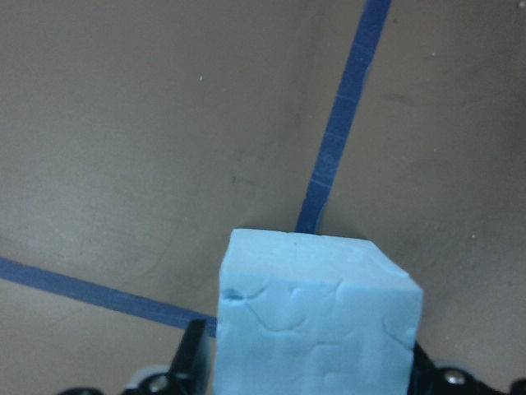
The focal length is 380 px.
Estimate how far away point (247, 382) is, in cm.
10.9
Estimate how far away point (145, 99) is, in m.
0.160
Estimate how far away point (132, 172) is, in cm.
16.5
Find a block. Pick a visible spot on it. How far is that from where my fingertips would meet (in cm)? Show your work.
Where the fingertips would meet: pixel (292, 335), depth ≈ 16.0 cm
Block: pixel (318, 316), depth ≈ 11.0 cm
Ahead = object depth - fingertip depth = 11.0 - 16.0 = -5.0 cm
Right of the fingertips ≈ 0.4 cm
Down from the fingertips ≈ -2.3 cm
Straight-line distance = √(ahead² + right² + down²) = √((-5.0)² + 0.4² + (-2.3)²) = 5.5 cm
